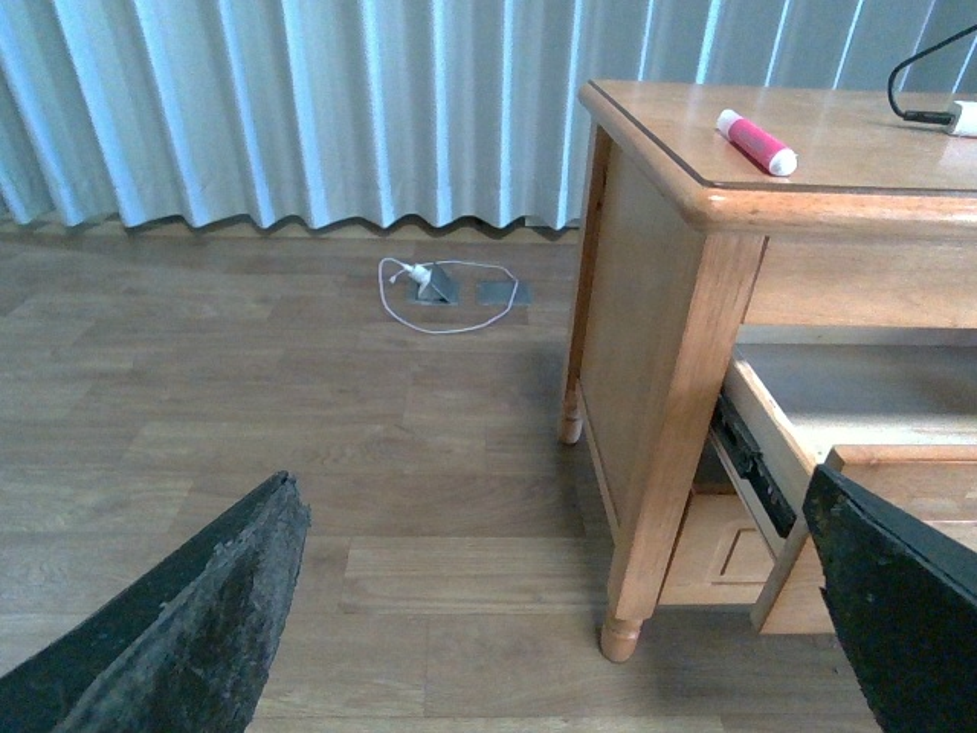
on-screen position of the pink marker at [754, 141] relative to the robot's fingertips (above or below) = Above.
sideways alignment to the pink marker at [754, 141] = 16.1 centimeters to the right.
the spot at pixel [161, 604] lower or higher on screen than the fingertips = Lower.
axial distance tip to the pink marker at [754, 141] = 32.7 centimeters.
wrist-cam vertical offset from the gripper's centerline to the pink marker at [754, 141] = 0.7 centimeters up.
